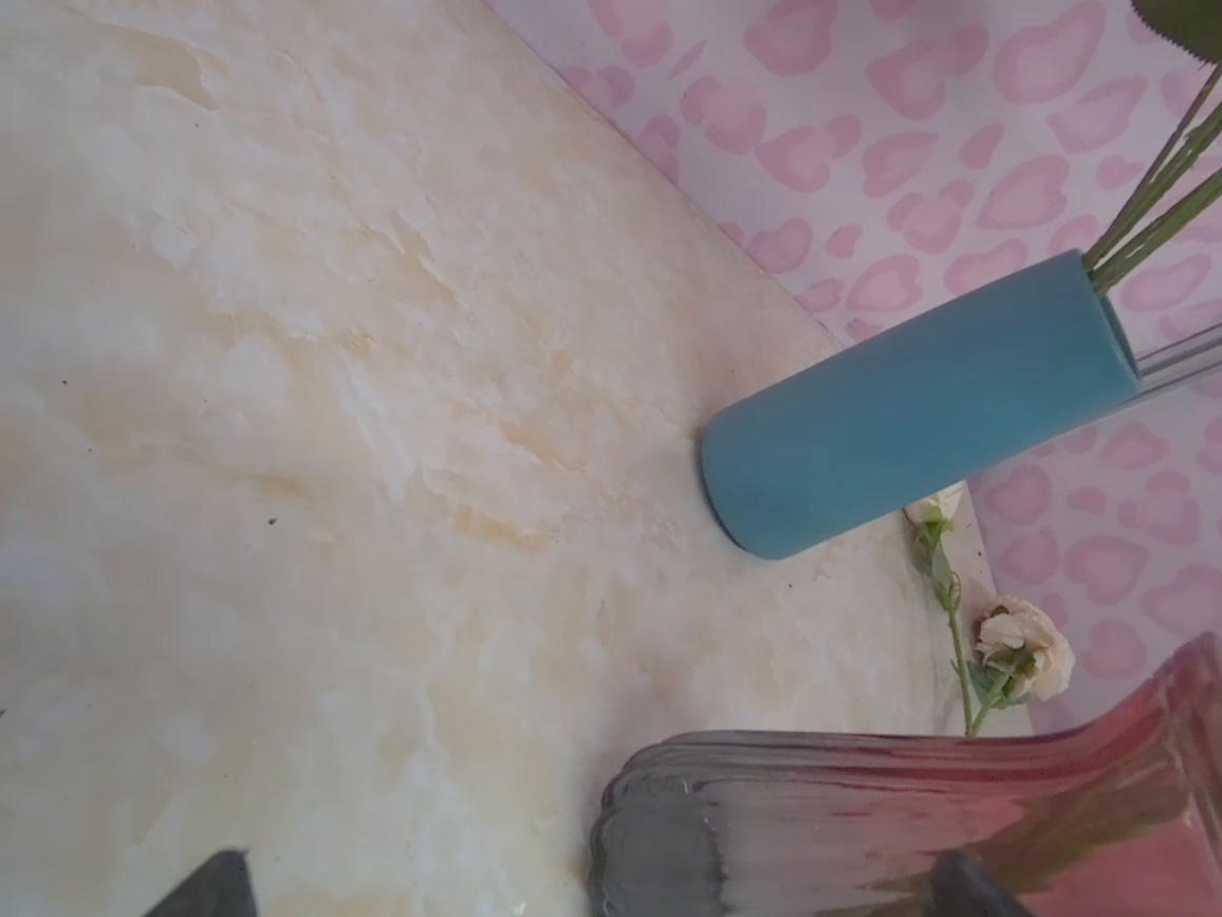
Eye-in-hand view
### If the image is split into two equal columns numbered 0 and 1 from the left, which holds the smooth blue vase, column 0 or column 1?
column 1

### To bring the smooth blue vase to the middle of the view, should the viewport pan right or left?
right

